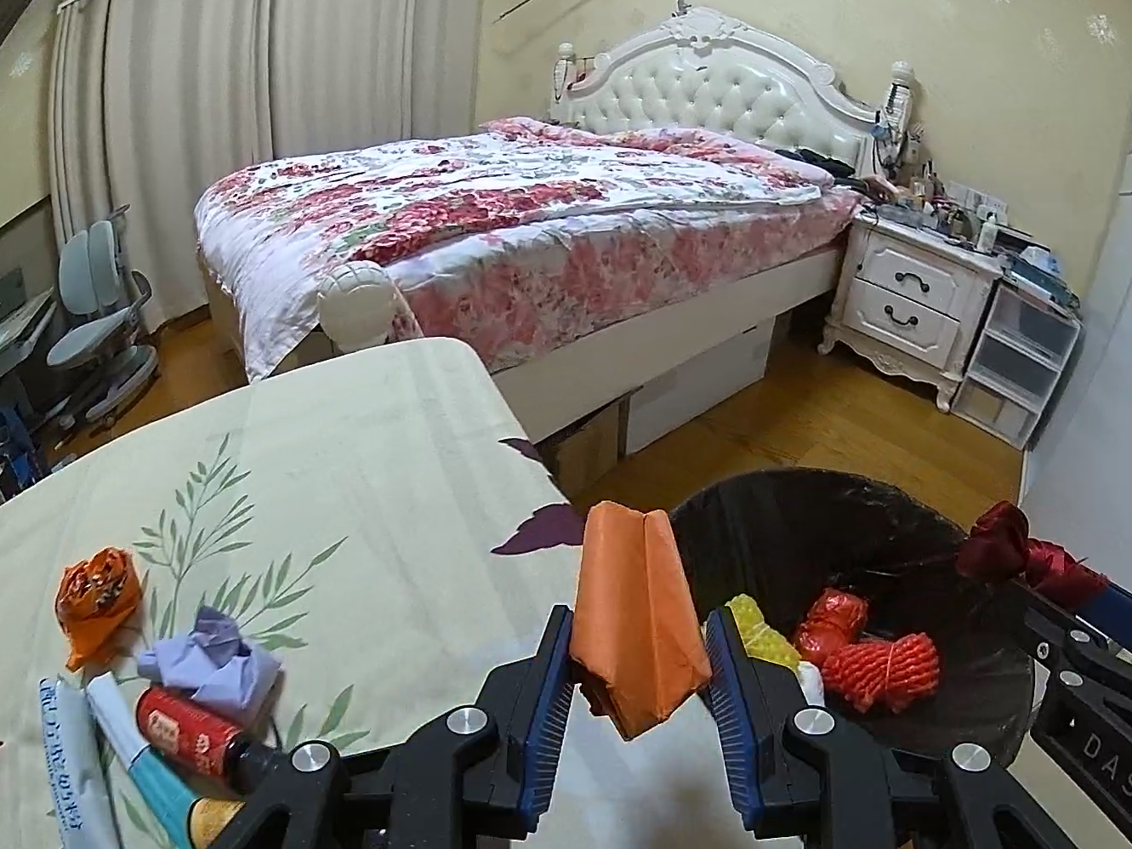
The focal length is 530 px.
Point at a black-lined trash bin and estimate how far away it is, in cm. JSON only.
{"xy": [776, 538], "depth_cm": 38.8}
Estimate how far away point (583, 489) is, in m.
1.16
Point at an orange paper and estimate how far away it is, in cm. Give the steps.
Location: (634, 629)
Edges: (573, 633), (691, 600)
Span in the image = √((691 − 573)² + (633 − 600)²) = 123 px
Real span ≈ 2.6 cm
Distance from the camera = focal length × real span ÷ span in the image = 530 × 2.6 ÷ 123 = 11.2 cm
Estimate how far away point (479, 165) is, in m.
1.04
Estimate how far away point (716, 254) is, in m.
1.02
